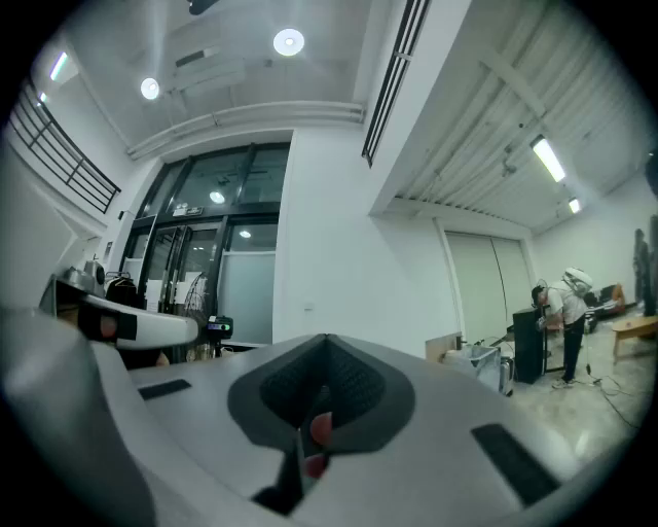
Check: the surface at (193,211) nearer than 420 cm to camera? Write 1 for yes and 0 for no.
1
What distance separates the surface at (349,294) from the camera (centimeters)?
About 163.6 cm.
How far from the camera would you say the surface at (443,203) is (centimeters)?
204.2 cm from the camera.
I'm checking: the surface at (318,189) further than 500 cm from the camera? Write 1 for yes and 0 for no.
0
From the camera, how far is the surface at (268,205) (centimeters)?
Roughly 215.2 cm from the viewpoint.
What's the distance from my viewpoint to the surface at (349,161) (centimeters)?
Close to 228.0 cm.
